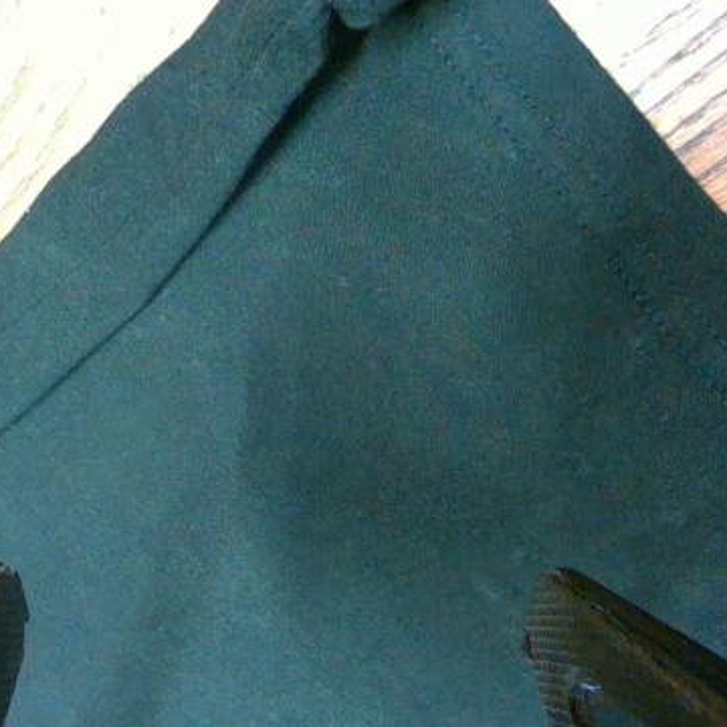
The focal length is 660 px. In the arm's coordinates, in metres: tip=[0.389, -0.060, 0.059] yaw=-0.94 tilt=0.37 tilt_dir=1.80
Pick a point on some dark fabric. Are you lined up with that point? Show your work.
Dark fabric: at (372, 354)
Spot straight below the gripper: (371, 434)
Gap right in the image ≈ -0.001 m
Gap up in the image ≈ 0.019 m
Image right, in the arm's axes = (cos(yaw), sin(yaw)) = (cos(-0.94), sin(-0.94)) = (0.590, -0.808)
Image up, in the arm's axes = (-sin(yaw), cos(yaw)) = (0.808, 0.590)
Move = gap right * image right + gap up * image up = -0.001 * (0.590, -0.808) + 0.019 * (0.808, 0.590) = (0.015, 0.012) m
Target = tip + move = (0.389, -0.060) + (0.015, 0.012) = (0.404, -0.048) m
Distance to move = sqrt(0.015^2 + 0.012^2) = 0.019 m
Lined up (within 0.02 m)? 0.019 < 0.02, so yes
